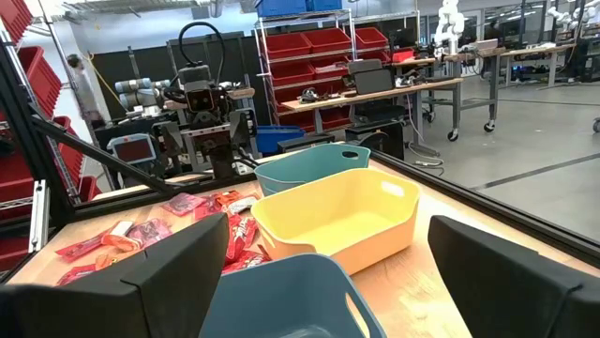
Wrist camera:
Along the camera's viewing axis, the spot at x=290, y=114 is 3.48 m out.
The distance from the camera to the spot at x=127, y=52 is 4.19 m.
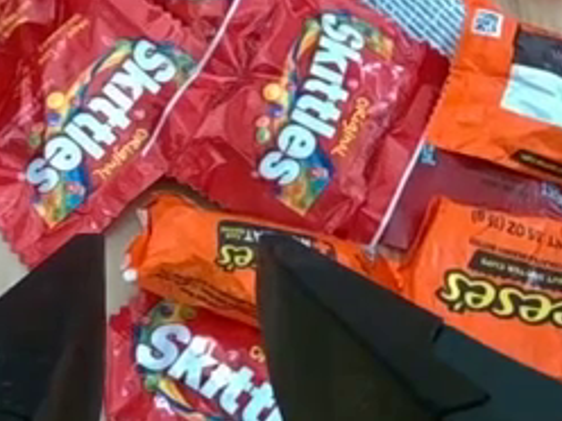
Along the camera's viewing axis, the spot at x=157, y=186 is 0.21 m out.
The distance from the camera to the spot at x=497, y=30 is 0.23 m.
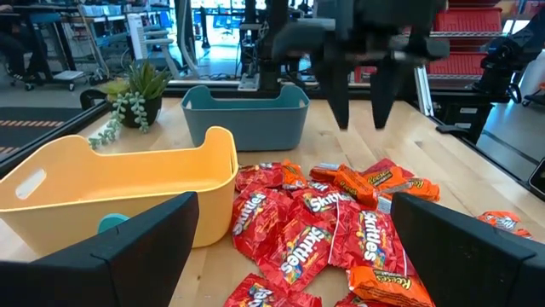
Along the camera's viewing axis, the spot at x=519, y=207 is 0.34 m out.
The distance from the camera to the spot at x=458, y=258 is 0.07 m.
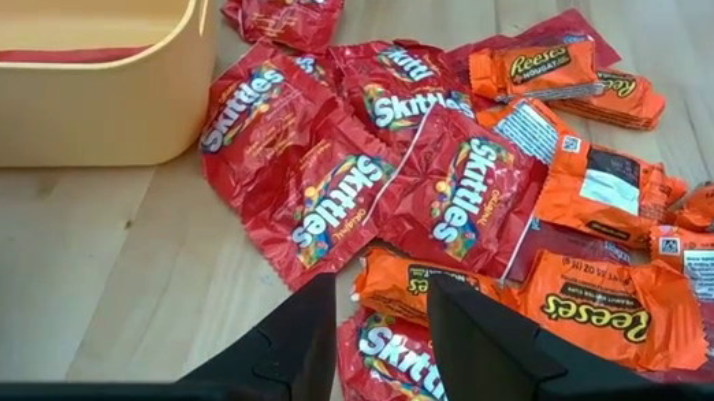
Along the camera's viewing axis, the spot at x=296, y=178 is 0.22 m out.
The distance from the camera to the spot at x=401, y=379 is 0.17 m.
